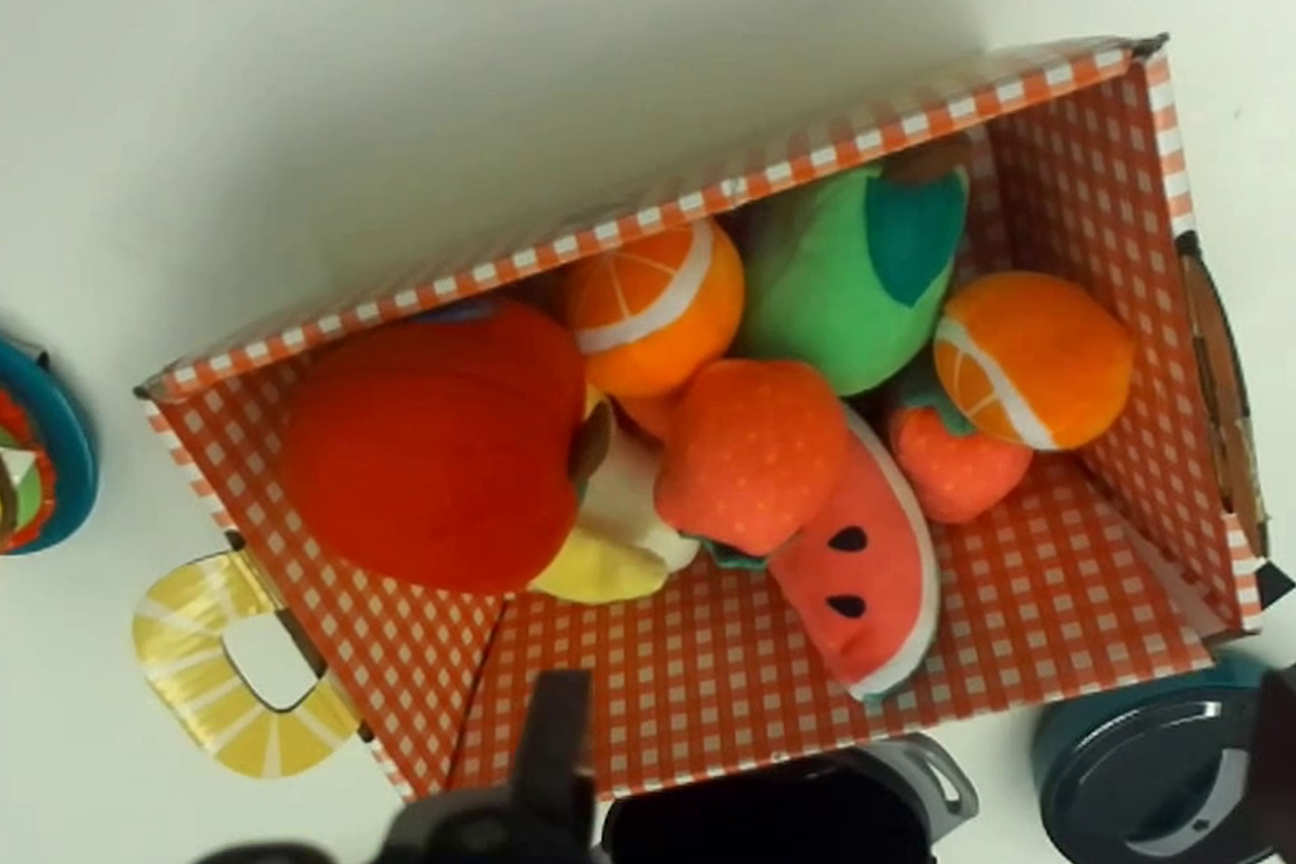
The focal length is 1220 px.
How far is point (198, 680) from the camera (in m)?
0.35
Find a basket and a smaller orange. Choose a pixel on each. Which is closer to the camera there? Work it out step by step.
Basket: at (1099, 572), depth ≈ 38.7 cm
Smaller orange: at (648, 298), depth ≈ 32.4 cm
Compare the depths: 32.4 < 38.7
Closer: smaller orange
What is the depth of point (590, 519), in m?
0.39
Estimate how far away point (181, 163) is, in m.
0.38
